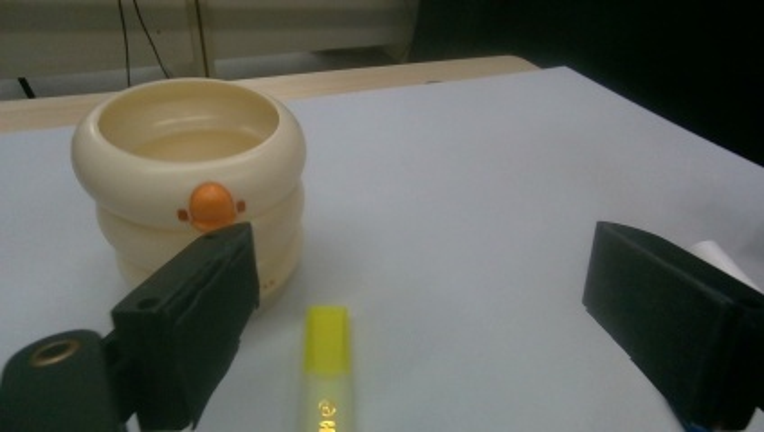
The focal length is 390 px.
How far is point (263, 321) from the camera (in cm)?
22.0
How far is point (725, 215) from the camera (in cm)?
38.8
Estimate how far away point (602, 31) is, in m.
1.040
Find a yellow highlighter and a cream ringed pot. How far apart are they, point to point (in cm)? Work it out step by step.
Yellow highlighter: pixel (327, 369), depth ≈ 19.3 cm
Cream ringed pot: pixel (193, 170), depth ≈ 15.6 cm
Offset in the image plane ≈ 10.6 cm
Depth offset = 19.3 - 15.6 = 3.7 cm
Straight-line distance = sqrt(offset in the image plane^2 + depth offset^2) = sqrt(10.6^2 + 3.7^2) = 11.2 cm
